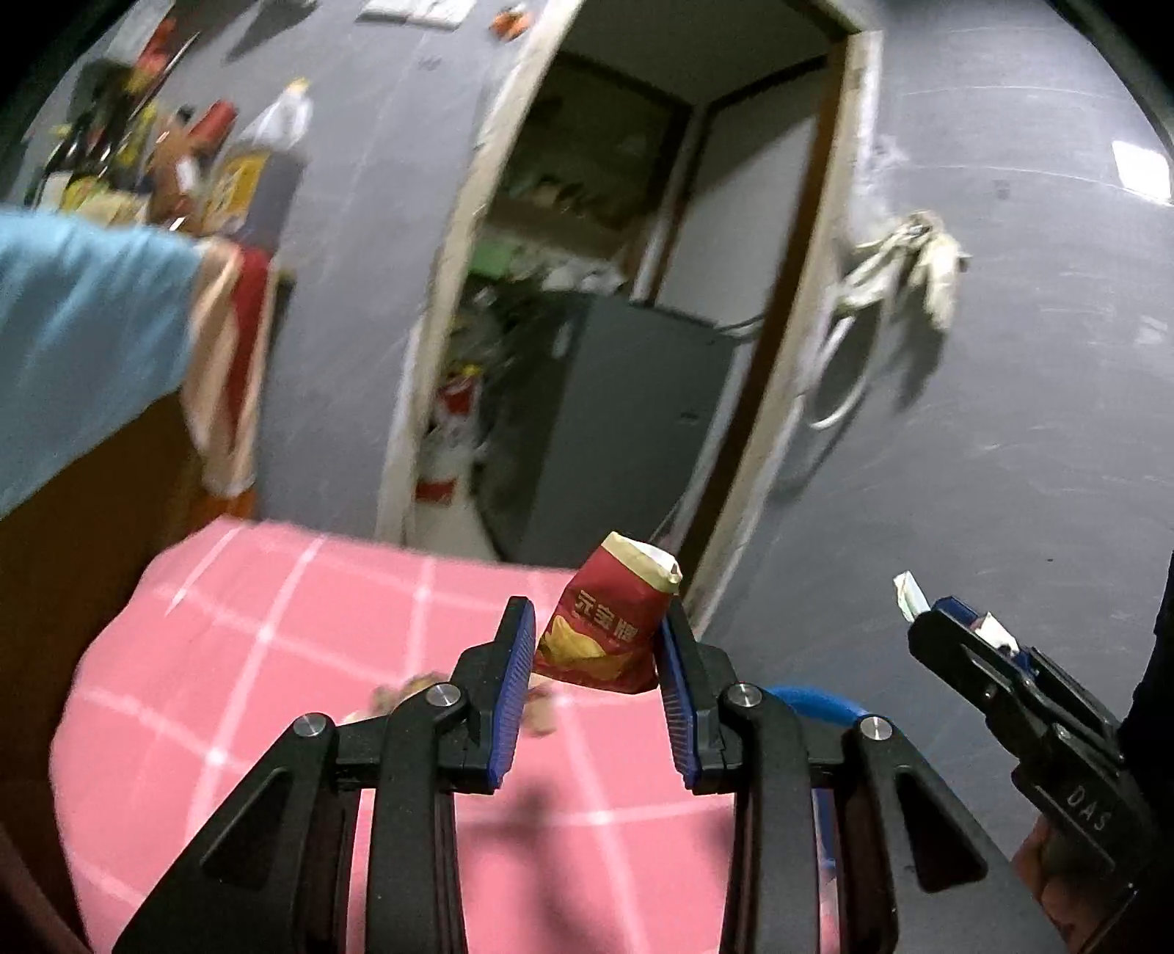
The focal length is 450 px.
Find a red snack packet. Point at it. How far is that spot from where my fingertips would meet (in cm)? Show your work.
Where the fingertips would meet: at (589, 612), depth ≈ 13.1 cm
Red snack packet: at (596, 641), depth ≈ 10.9 cm
Ahead = object depth − fingertip depth = 10.9 − 13.1 = -2.2 cm
Right of the fingertips ≈ 0.2 cm
Down from the fingertips ≈ 0.2 cm
Distance = √(ahead² + right² + down²) = √((-2.2)² + 0.2² + 0.2²) = 2.2 cm
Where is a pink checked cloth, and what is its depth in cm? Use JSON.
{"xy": [250, 627], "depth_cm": 22.9}
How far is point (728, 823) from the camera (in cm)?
21.7
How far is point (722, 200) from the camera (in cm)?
141.8
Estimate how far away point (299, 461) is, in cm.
60.5
